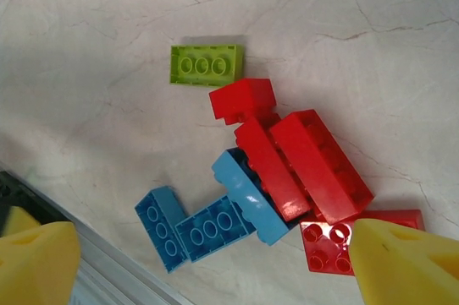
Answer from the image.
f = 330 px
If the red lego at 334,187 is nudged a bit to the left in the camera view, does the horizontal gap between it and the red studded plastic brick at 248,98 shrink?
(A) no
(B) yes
B

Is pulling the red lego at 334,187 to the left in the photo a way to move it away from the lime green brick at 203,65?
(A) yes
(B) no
B

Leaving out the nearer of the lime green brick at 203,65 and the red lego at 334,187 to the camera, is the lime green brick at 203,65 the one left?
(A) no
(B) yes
B

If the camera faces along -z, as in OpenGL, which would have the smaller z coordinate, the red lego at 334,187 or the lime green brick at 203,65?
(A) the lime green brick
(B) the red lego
A

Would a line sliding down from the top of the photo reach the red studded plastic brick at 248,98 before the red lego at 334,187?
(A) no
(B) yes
B

